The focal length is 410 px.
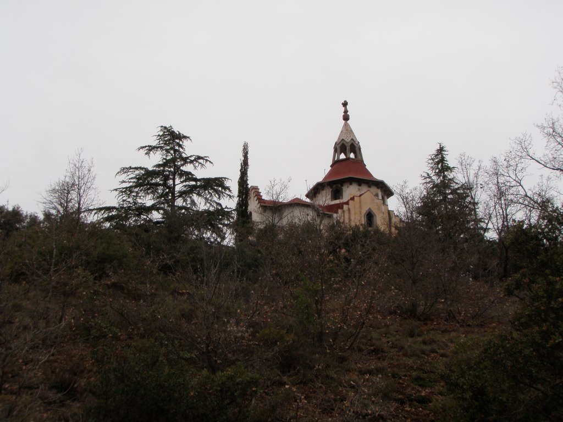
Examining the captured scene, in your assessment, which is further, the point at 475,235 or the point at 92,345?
the point at 475,235

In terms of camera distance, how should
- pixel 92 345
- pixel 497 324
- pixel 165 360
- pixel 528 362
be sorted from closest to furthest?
1. pixel 528 362
2. pixel 165 360
3. pixel 92 345
4. pixel 497 324

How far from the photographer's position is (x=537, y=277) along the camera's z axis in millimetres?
4730

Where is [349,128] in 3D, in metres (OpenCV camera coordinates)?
(5.63, -6.81, 33.66)

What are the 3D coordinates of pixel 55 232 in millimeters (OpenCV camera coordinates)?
(-5807, 559, 10523)

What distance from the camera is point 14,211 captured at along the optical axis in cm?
2230

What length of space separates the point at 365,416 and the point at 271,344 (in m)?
2.23

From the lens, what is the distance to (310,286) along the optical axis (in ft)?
25.7

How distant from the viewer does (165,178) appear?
20.7 metres

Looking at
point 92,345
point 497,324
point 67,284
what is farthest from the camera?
point 497,324

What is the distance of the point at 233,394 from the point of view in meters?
4.79

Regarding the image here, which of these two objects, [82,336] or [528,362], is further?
[82,336]

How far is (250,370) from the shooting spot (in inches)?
241

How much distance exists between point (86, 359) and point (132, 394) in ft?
8.13

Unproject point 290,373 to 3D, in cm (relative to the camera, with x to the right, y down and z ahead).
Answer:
(16, 279, 704)

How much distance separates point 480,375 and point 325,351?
360cm

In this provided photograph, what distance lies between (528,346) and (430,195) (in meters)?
19.5

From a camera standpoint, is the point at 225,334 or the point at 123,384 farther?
the point at 225,334

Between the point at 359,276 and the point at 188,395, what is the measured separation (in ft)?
17.6

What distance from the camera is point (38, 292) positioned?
7.66 metres

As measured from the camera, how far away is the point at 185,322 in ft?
21.9

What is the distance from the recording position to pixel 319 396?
6.18 metres

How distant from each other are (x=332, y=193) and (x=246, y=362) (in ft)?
77.3
